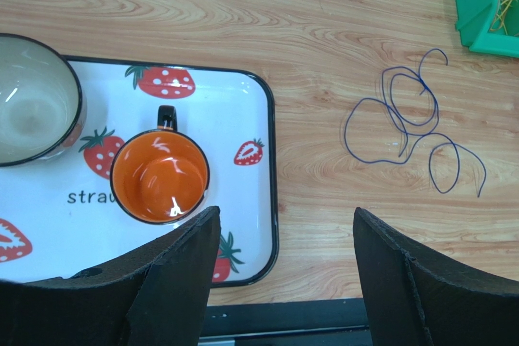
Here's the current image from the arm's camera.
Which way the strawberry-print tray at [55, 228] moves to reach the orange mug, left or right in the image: right.
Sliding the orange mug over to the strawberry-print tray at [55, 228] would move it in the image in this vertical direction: down.
